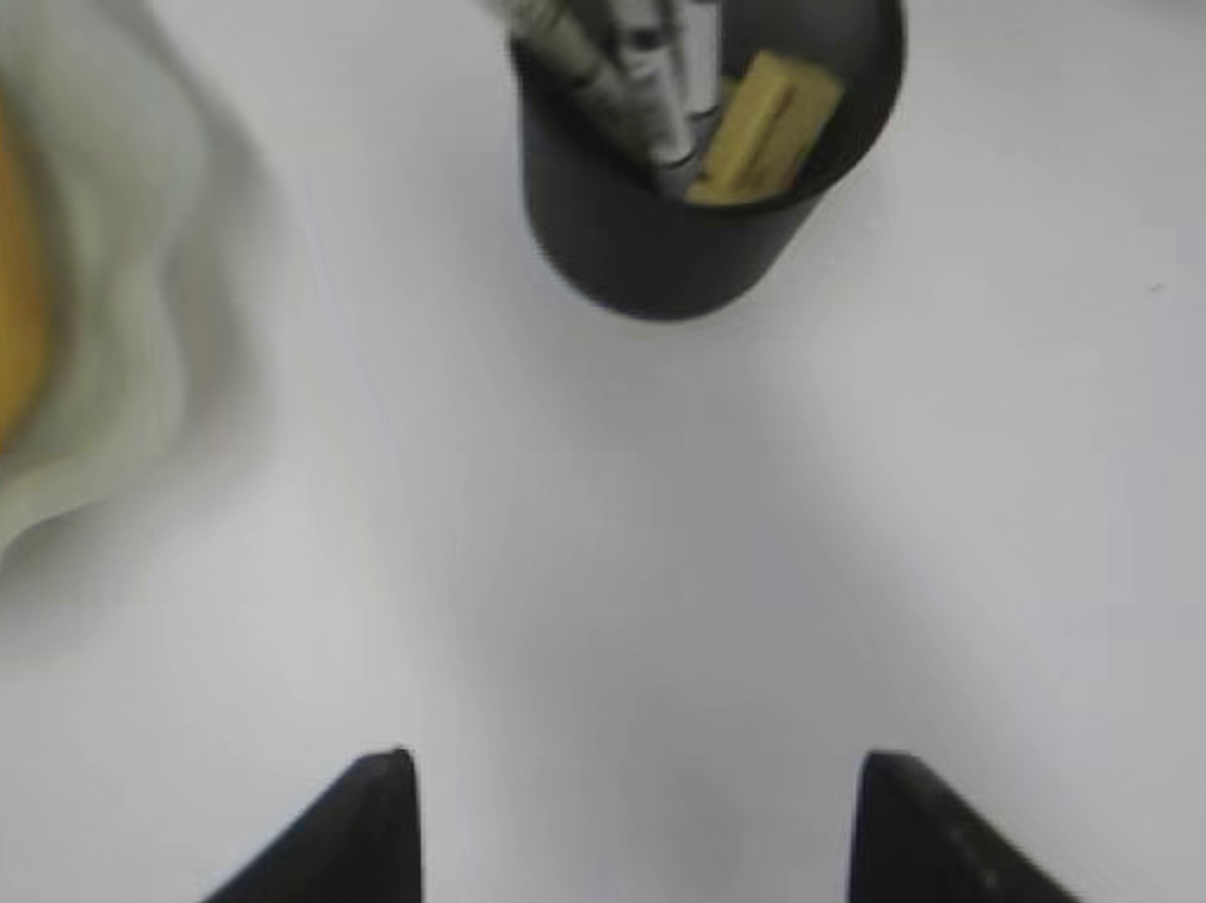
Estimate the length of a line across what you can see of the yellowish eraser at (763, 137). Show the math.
Real size ≈ 2.2 cm
Endpoints: (722, 119), (806, 157)
Apparent size = √((806 - 722)² + (157 - 119)²) = 92 px
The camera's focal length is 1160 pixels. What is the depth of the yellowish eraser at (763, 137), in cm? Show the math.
Depth = focal length × real size / apparent size = 1160 × 2.2 / 92 = 27.7 cm
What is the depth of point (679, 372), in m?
0.334
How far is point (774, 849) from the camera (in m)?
0.330
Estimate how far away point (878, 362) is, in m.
0.338
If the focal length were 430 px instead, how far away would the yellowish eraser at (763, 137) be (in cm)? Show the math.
Depth = focal length × real size / apparent size = 430 × 2.2 / 92 = 10.3 cm
